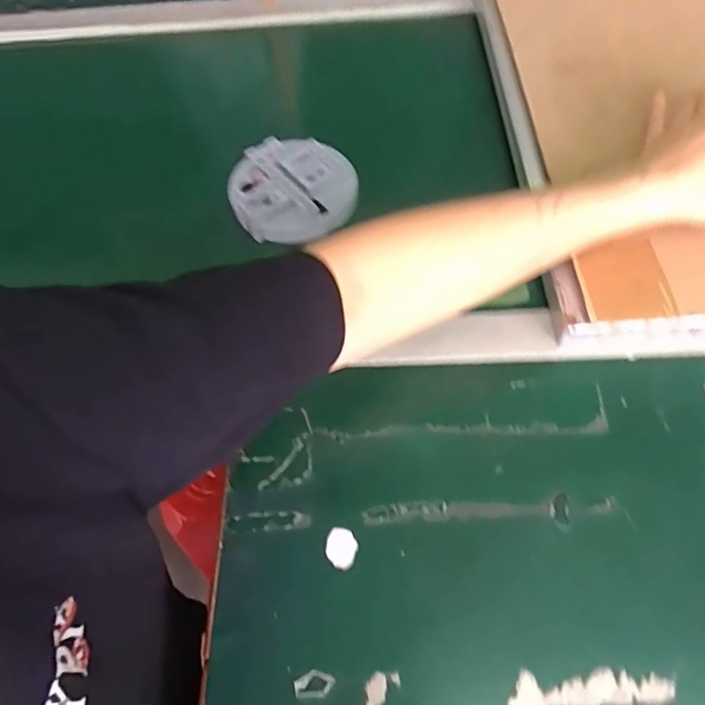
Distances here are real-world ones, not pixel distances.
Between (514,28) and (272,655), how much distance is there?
565 mm

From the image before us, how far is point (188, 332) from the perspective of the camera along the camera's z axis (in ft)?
0.756

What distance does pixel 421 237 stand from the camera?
0.994 ft

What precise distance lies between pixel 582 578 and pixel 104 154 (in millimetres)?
770

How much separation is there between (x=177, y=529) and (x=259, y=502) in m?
0.351

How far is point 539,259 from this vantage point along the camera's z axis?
0.340 m

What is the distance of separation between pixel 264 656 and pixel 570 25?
55.5cm

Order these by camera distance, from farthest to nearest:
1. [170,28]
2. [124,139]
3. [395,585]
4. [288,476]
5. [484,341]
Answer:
[124,139]
[170,28]
[484,341]
[288,476]
[395,585]

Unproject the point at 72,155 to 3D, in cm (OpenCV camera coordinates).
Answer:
(-37.6, -26.1, 76.1)

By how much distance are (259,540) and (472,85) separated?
1.858ft

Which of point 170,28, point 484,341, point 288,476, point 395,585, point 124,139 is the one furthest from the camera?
point 124,139

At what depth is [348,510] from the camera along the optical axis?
31.5cm

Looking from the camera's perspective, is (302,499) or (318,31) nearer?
(302,499)

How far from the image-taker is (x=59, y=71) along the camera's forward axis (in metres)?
0.661

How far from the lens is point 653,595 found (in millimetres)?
278

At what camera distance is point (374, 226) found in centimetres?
29.4

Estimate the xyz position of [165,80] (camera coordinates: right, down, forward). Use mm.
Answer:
(-225, -324, 686)

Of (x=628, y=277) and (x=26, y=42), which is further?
(x=26, y=42)

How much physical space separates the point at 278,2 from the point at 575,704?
2.336ft

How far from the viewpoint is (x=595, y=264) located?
0.384 m

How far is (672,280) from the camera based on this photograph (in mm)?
384

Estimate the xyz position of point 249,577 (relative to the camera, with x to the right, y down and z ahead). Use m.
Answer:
(-0.058, 0.129, 0.298)

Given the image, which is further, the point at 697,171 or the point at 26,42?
the point at 26,42
